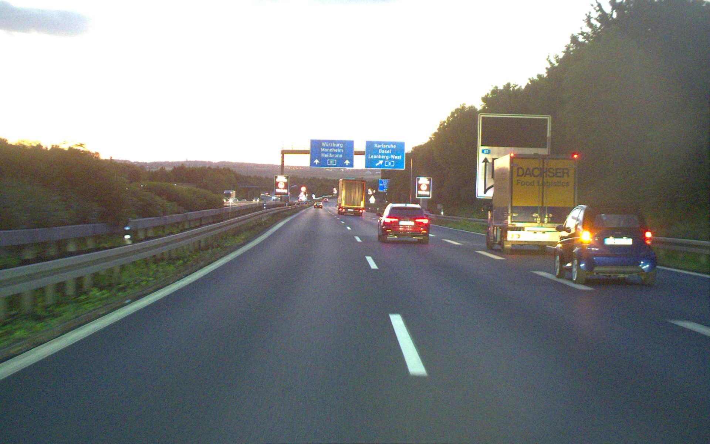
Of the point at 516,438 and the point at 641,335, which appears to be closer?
the point at 516,438

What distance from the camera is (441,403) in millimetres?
9809

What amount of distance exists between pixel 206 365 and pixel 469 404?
324 cm

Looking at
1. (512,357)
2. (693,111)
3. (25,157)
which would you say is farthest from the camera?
(693,111)

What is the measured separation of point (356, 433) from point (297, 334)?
6.40 meters

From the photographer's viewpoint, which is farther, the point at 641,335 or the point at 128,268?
the point at 128,268

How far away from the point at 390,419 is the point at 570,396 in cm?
187

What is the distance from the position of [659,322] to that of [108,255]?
829cm

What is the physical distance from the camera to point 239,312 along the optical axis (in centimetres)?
1778

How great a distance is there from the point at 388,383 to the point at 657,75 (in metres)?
56.0

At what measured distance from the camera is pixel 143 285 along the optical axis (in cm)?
2213

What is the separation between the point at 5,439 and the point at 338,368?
13.9ft

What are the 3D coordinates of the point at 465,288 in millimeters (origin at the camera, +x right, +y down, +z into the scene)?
(2065, 1287, 23109)

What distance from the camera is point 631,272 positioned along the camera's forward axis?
2299 centimetres

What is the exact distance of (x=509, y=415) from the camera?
9.26 m

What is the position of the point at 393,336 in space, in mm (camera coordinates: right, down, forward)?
(483, 1388, 14902)

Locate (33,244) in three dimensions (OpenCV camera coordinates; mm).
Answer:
(-4004, 337, 15908)

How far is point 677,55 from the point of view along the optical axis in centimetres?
6879

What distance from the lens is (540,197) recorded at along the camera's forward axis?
121 ft

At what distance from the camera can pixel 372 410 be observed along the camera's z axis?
31.1ft

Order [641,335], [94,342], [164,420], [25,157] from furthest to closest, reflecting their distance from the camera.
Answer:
[25,157] > [641,335] > [94,342] > [164,420]

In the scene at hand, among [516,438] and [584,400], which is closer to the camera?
[516,438]

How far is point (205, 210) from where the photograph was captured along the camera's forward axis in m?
35.9
